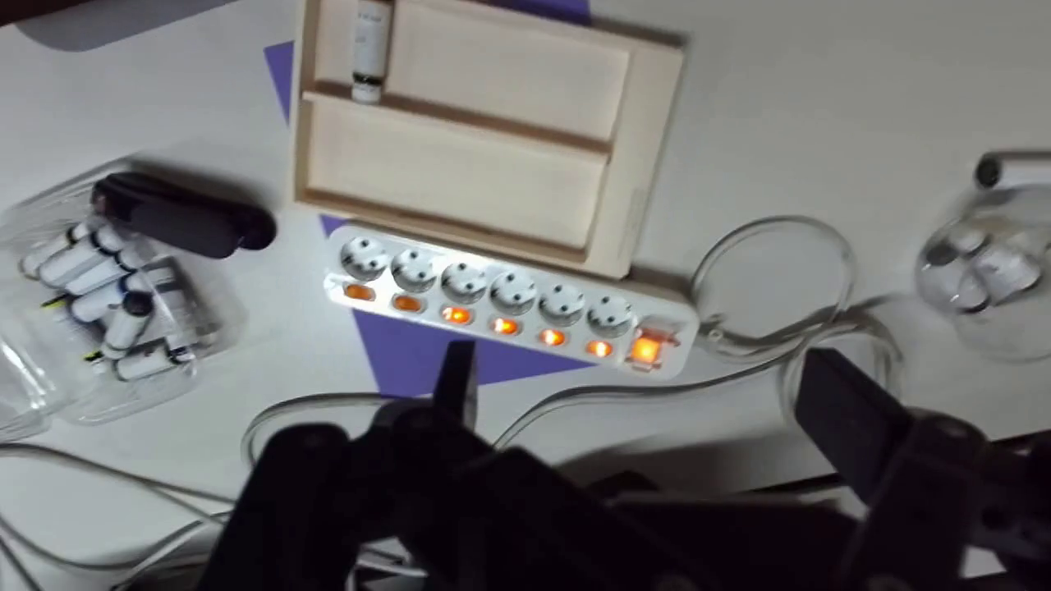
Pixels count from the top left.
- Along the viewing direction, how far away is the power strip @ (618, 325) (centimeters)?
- Depth: 52.4 cm.
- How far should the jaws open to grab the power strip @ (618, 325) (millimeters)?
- roughly 71 mm
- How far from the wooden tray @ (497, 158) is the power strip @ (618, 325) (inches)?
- Best guess: 6.9 in.
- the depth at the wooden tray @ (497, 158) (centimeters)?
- Looks like 49.8 cm.
